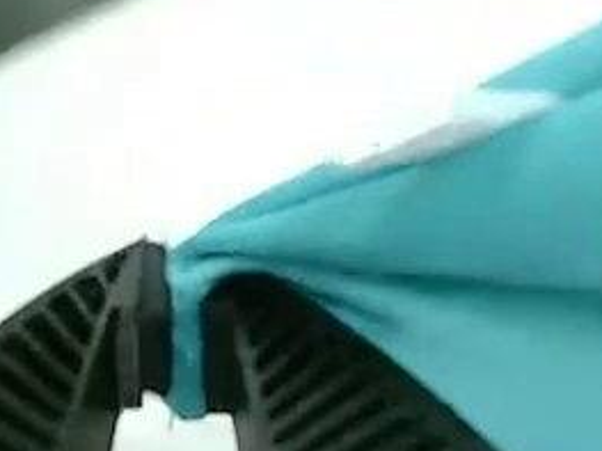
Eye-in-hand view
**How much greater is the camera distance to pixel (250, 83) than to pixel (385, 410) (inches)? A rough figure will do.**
Approx. 13 in.

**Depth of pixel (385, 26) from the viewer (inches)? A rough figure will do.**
Approx. 17 in.

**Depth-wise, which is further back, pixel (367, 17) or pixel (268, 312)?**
Pixel (367, 17).

